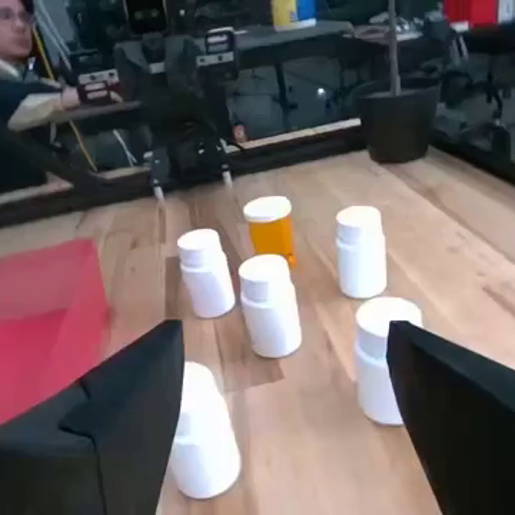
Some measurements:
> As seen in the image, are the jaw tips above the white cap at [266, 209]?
no
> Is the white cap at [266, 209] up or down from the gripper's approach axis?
down
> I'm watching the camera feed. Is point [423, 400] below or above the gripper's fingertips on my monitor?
below
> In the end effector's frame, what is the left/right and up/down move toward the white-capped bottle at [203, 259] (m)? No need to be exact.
left 0.05 m, down 0.08 m
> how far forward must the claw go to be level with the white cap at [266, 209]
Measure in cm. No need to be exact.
approximately 33 cm
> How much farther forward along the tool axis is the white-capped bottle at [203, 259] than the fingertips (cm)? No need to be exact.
approximately 27 cm
